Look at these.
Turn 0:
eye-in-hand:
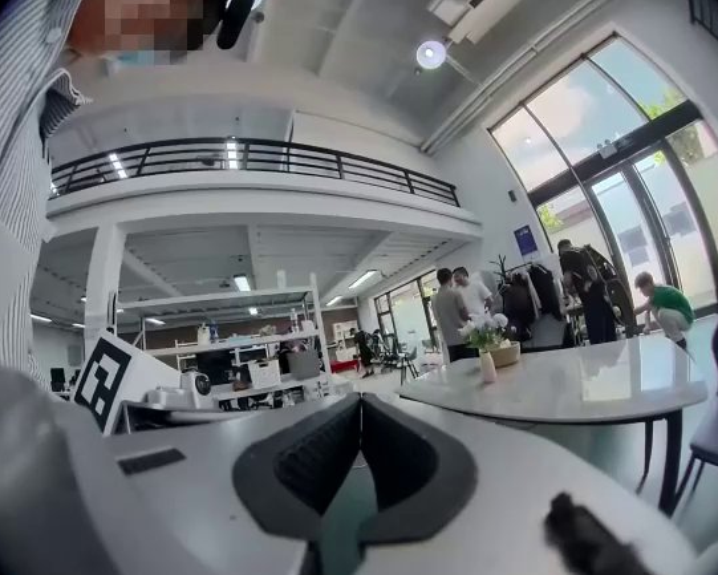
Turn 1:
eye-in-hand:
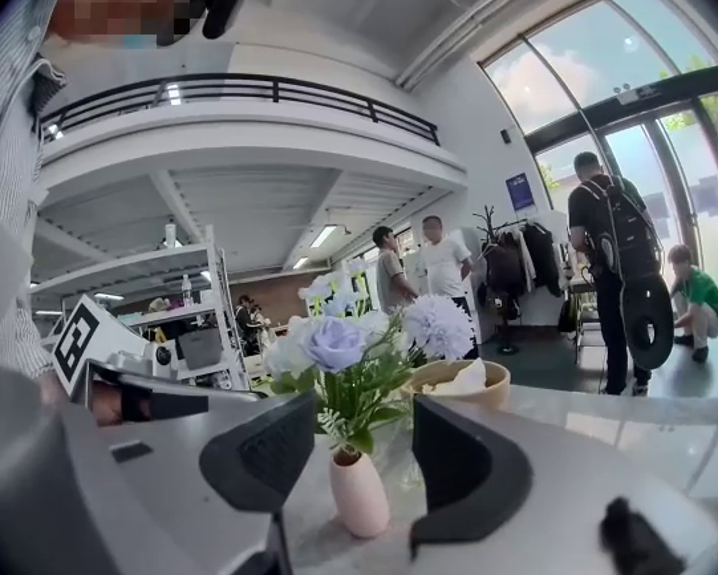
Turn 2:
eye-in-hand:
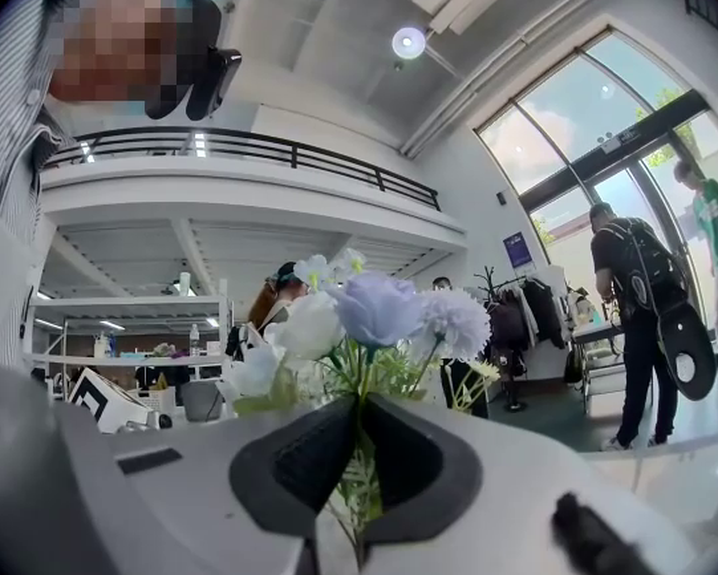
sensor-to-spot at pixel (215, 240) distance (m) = 2.25
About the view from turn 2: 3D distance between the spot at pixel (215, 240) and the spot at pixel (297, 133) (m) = 2.15
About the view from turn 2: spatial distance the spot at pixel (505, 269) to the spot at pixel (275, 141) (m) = 3.68
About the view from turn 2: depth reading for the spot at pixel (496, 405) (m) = 2.10
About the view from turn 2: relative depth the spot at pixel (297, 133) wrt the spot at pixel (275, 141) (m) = 0.52
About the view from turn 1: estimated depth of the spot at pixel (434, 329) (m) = 0.15
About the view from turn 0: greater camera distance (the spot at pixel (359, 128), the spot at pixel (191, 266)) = spot at pixel (359, 128)
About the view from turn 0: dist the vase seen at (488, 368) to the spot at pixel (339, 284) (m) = 4.34
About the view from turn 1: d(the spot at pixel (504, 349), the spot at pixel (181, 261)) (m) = 3.54
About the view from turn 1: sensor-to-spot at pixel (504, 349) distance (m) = 2.15
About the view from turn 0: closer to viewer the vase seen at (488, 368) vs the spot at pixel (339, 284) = vase seen at (488, 368)
